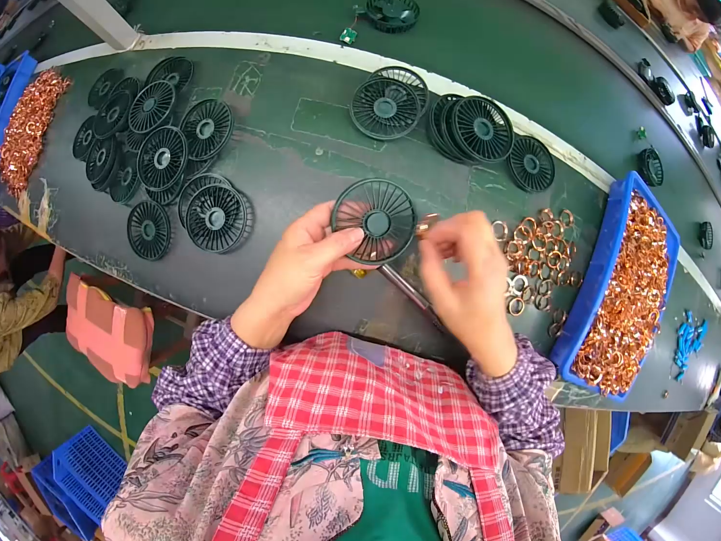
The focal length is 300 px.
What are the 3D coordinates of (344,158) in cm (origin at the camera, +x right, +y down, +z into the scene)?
(-2.1, -14.6, 37.2)

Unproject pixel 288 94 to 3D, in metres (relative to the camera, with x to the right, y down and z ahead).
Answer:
(-0.102, -0.247, 0.356)

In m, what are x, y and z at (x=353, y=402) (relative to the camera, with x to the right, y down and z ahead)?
(-0.006, 0.111, 0.234)

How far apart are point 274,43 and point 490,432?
588mm

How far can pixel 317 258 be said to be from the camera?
269mm

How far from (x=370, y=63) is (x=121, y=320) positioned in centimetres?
78.8

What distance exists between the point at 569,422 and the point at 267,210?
0.939 m

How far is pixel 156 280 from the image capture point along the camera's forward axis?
0.373 m

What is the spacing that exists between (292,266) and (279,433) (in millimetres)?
146

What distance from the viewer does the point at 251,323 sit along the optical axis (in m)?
0.279

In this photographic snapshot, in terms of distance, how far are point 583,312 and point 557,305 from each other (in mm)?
48

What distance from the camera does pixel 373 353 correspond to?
1.056 feet

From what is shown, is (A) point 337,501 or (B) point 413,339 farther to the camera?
(B) point 413,339

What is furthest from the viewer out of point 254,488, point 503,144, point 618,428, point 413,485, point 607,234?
point 618,428

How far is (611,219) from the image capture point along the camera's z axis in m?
0.373

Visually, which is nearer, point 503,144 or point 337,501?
point 337,501

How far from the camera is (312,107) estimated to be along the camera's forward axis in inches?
14.10

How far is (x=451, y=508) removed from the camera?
0.168 meters

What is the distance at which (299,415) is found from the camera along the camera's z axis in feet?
0.701

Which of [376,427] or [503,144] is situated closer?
[376,427]

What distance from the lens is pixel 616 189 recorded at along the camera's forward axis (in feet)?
1.219

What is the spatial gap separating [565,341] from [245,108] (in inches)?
23.56

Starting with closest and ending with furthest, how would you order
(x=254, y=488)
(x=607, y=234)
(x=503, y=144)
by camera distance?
(x=254, y=488), (x=503, y=144), (x=607, y=234)
